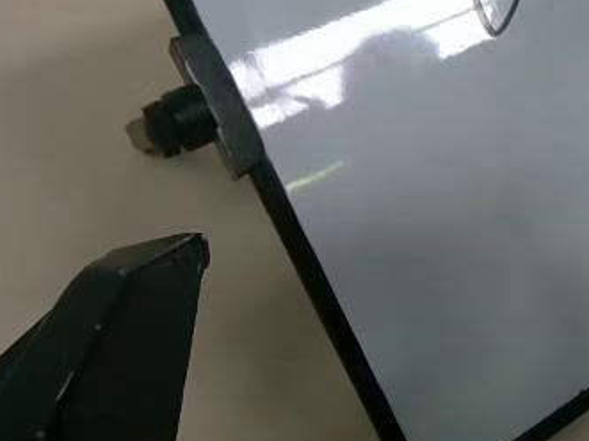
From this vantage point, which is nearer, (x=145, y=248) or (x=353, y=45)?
(x=145, y=248)

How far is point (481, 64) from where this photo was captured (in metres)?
0.146

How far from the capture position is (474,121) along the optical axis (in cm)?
14.4

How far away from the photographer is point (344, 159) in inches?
5.49

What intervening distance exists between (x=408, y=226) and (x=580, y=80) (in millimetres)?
53

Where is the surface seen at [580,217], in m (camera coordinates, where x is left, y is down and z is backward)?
(-0.062, 0.000, -0.146)

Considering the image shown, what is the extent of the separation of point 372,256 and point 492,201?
0.028m

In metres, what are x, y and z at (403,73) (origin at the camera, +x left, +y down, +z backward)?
(-0.022, -0.030, -0.143)

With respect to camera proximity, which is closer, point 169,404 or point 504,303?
point 169,404

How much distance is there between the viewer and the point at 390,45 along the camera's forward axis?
0.470ft

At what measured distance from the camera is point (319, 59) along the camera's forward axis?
5.54 inches

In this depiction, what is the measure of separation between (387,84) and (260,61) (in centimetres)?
2.6

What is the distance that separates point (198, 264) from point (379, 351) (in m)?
0.047

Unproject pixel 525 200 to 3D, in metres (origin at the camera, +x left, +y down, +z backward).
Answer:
(-0.049, -0.004, -0.144)

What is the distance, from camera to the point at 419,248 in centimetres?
13.9

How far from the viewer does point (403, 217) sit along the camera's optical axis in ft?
0.458

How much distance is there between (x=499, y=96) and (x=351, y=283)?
0.168ft

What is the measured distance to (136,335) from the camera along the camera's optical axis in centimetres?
7.9

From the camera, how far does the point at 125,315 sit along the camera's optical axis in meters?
0.077
